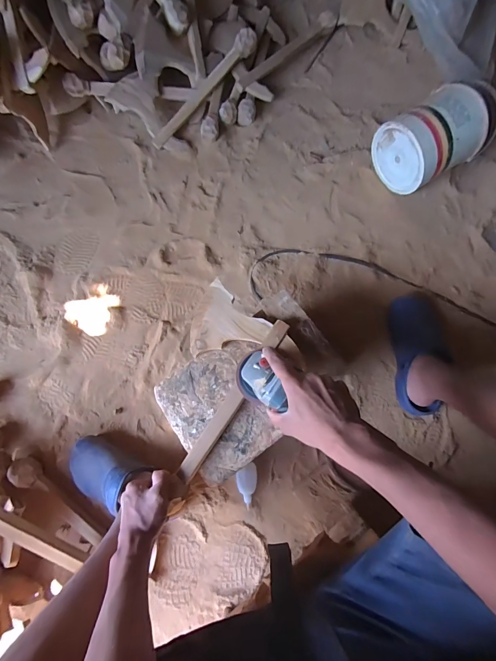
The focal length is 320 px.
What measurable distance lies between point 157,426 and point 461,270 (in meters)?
0.848

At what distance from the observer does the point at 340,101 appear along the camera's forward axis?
3.017ft

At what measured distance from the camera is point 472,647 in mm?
305

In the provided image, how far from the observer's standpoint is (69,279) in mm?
813

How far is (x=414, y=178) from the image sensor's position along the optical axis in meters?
0.772

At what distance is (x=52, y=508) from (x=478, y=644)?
2.389 feet

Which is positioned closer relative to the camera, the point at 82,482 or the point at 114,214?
the point at 82,482

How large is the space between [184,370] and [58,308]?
0.418 m

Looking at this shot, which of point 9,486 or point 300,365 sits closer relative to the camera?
point 300,365

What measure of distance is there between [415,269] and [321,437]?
0.627 meters

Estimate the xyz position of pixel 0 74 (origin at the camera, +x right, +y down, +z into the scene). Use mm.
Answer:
(-543, -562, 698)

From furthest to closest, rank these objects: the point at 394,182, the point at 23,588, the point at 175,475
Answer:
the point at 394,182 > the point at 23,588 > the point at 175,475

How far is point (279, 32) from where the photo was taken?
3.010 feet

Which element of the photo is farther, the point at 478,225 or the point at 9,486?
the point at 478,225

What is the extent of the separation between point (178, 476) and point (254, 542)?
27.8 centimetres

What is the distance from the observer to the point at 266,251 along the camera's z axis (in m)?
0.833

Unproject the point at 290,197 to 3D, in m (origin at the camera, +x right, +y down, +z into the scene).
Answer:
(0.115, -0.362, 0.866)

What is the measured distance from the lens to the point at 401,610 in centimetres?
36.2

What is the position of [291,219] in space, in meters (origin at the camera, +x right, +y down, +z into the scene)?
(0.117, -0.297, 0.852)

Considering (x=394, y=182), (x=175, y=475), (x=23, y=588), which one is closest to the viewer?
(x=175, y=475)

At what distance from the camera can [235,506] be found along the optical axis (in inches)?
27.10

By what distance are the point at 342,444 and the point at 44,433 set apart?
0.669 meters

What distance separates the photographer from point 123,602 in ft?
1.239
